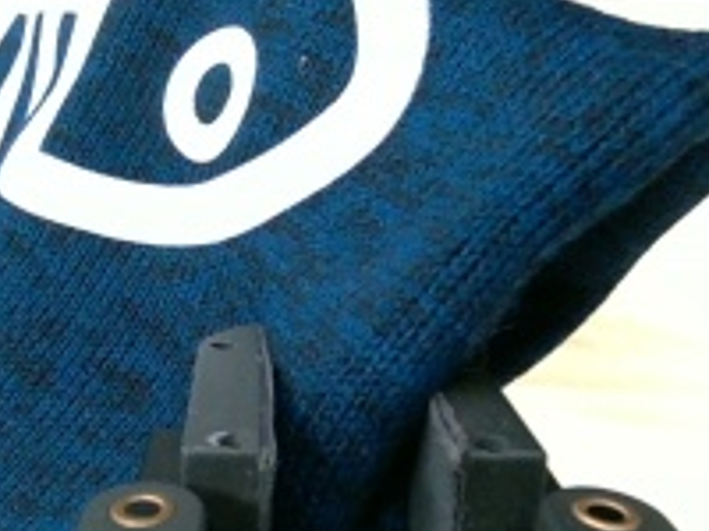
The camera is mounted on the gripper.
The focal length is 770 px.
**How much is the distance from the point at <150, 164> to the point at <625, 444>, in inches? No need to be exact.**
8

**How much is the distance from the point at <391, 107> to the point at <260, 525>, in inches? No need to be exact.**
2

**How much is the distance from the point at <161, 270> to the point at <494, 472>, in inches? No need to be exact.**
3

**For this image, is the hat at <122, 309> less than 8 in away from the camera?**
yep

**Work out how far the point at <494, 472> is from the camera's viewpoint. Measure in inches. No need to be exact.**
3

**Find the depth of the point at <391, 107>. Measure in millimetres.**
99

